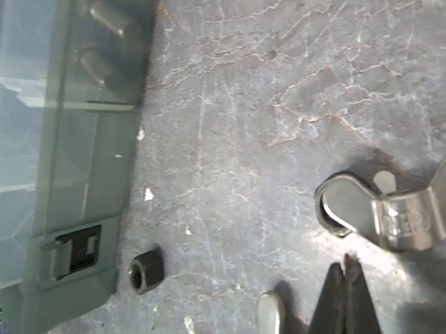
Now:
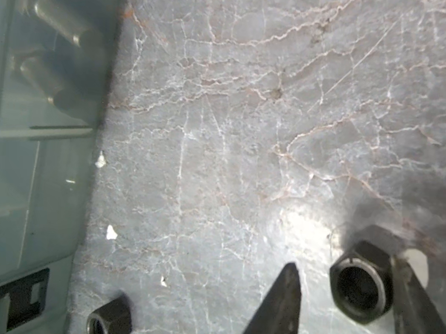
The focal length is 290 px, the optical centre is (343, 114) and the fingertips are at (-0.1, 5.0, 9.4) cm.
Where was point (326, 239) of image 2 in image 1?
[313, 173]
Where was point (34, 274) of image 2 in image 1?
[90, 228]
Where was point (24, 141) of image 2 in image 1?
[82, 112]
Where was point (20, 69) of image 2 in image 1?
[80, 61]
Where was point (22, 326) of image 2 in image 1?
[81, 271]
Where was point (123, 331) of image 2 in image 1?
[157, 277]
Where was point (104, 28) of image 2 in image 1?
[142, 22]
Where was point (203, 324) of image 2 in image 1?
[219, 263]
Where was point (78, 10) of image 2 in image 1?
[122, 7]
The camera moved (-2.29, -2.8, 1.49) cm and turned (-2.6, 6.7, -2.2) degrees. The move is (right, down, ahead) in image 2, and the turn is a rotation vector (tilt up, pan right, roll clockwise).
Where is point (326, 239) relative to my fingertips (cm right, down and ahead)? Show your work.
Same point in image 1: (313, 173)
Lens distortion: small
Without the rotation = (313, 173) rotated by (2.6, -6.7, 2.2) degrees = (277, 159)
Disparity in y = 159 − 239 = -80 px
Pixels from centre = 159 − 114 = 45 px
Depth = (focal length × move down − pixels from centre × move ahead) ÷ disparity = (290 × (-2.8) − 45 × 1.49) ÷ (-80) = (-812 − 67.05) ÷ (-80) = -879.05 ÷ (-80) = 11.0 cm
Right of the camera ≈ -0.7 cm
Down from the camera ≈ 4.4 cm
Offset = (right, down, depth) − fingertips = (-0.7, 4.4, 11.0) − (-0.1, 5.0, 9.4) = (-0.6, -0.6, 1.6) cm
Between the fingers? no
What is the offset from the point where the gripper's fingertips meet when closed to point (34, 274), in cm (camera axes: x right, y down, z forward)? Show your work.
Same point in image 1: (90, 228)
Lens distortion: small
Without the rotation = (90, 228) rotated by (2.6, -6.7, 2.2) degrees = (24, 214)
Disparity in y = 214 − 274 = -60 px
Pixels from centre = 214 − 114 = 100 px
Depth = (focal length × move down − pixels from centre × move ahead) ÷ disparity = (290 × (-2.8) − 100 × 1.49) ÷ (-60) = (-812 − 149) ÷ (-60) = -961 ÷ (-60) = 16.0 cm
Right of the camera ≈ -17.2 cm
Down from the camera ≈ 8.3 cm
Offset = (right, down, depth) − fingertips = (-17.2, 8.3, 16.0) − (-0.1, 5.0, 9.4) = (-17.1, 3.3, 6.6) cm
Between the fingers? no
